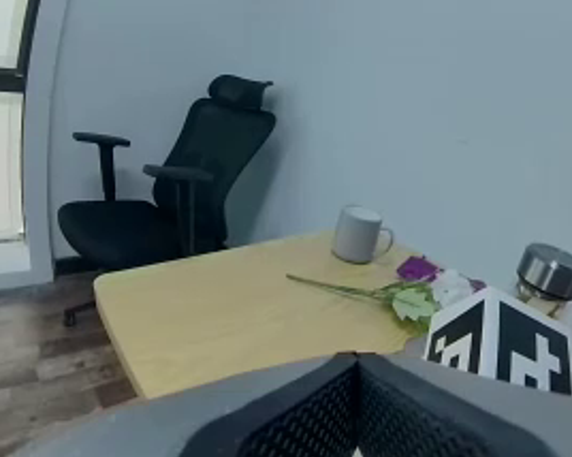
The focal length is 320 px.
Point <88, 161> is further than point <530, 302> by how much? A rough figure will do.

4ft

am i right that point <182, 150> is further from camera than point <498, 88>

yes

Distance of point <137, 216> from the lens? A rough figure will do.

4ft

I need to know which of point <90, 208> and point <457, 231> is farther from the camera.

point <90, 208>

